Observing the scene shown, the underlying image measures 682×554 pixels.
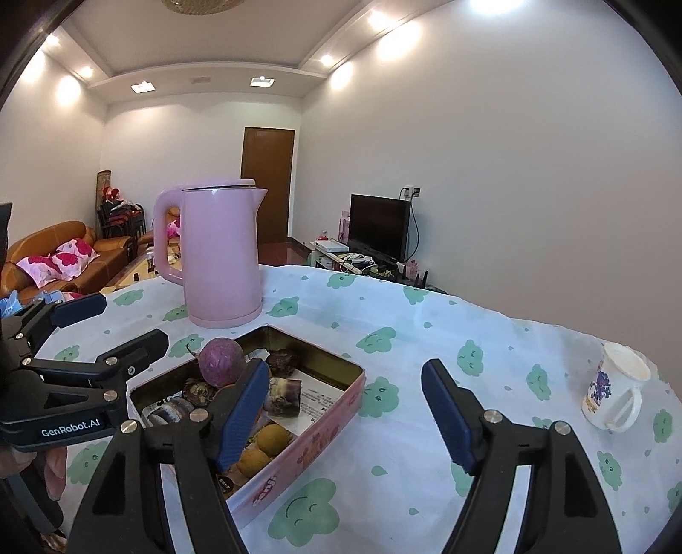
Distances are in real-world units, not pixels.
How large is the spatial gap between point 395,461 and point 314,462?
73 mm

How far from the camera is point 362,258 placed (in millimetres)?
2052

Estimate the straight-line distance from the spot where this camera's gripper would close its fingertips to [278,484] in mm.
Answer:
118

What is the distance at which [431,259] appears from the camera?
169.9cm

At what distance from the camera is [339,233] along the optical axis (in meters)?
2.637

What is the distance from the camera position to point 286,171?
13.202 feet

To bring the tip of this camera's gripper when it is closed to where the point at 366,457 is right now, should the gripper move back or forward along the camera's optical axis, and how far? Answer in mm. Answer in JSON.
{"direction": "forward", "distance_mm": 73}

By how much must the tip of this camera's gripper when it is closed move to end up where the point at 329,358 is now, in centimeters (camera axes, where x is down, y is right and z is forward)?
(3.4, -1.8, 15.1)

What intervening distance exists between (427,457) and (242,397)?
0.659ft

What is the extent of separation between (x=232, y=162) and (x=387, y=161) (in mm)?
2876

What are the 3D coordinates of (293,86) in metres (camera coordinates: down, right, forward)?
(-3.269, -0.814, 3.119)

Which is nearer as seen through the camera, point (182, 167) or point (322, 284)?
point (322, 284)

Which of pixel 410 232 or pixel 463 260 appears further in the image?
pixel 410 232

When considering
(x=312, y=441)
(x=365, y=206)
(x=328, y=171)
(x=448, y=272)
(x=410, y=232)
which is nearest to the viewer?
(x=312, y=441)

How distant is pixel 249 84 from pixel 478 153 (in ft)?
12.258

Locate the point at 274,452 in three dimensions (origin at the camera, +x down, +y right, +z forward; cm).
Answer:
(13.1, -5.8, 18.3)

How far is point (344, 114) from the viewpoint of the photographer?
2.502 metres

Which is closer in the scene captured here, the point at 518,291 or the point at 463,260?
the point at 518,291

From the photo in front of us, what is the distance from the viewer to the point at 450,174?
4.766 ft

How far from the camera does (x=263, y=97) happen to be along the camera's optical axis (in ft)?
10.978

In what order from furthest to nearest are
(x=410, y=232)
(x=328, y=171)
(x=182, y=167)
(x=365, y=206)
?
(x=182, y=167) > (x=328, y=171) > (x=365, y=206) > (x=410, y=232)

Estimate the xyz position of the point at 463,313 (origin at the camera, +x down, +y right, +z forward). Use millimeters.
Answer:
(31, 191, 389)

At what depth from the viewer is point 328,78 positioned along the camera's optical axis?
9.062 ft

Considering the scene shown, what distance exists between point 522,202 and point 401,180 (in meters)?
1.025

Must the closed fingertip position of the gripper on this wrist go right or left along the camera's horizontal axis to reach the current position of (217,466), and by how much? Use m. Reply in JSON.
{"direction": "left", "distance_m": 0.037}

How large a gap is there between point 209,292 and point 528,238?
1.365 metres

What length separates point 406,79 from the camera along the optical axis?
157.7 cm
